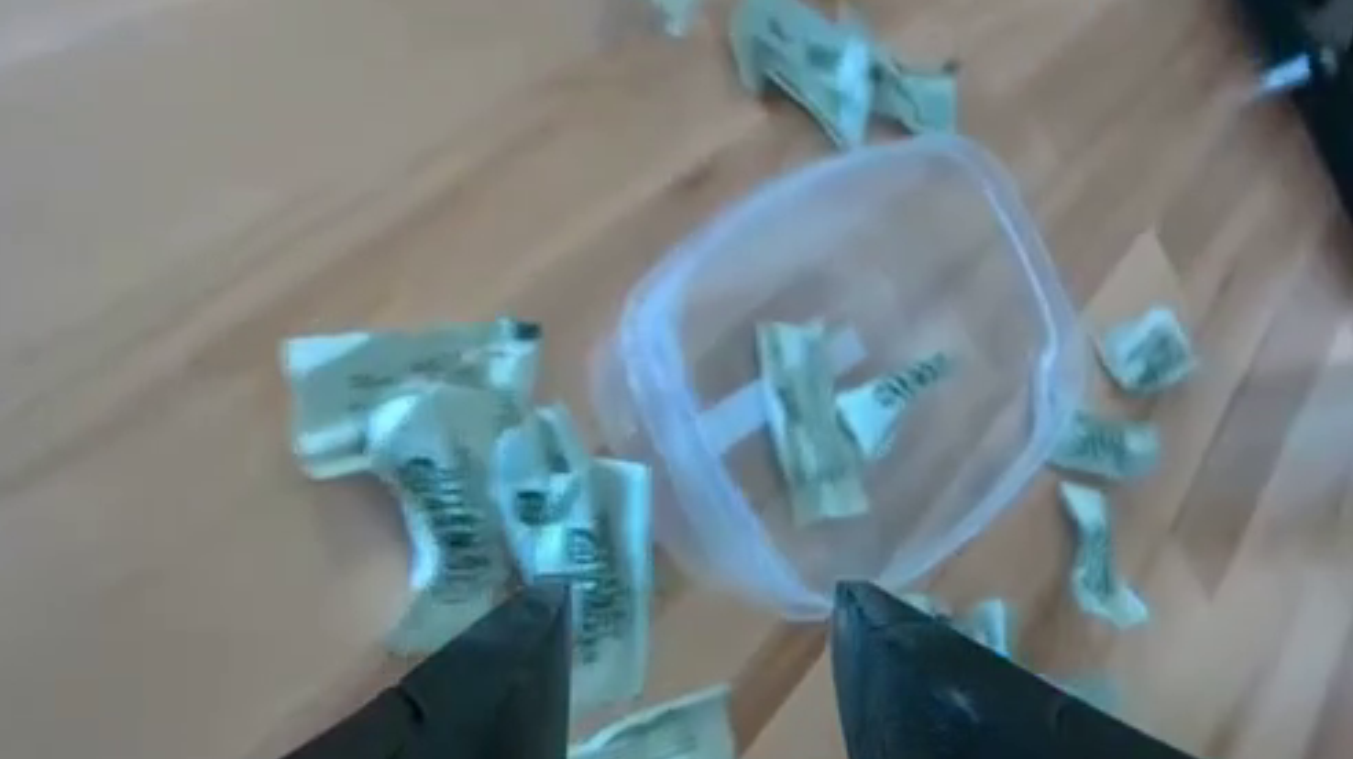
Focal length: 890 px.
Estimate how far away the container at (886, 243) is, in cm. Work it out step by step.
Physical size: about 12.9 cm
Edges: (746, 199), (942, 559)
Size in the image = sqrt((942 - 746)^2 + (559 - 199)^2) = 410 px
Depth = focal length * physical size / size in the image = 890 * 12.9 / 410 = 28.0 cm
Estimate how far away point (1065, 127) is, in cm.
36.7
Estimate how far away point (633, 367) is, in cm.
23.3
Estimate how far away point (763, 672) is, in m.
0.242
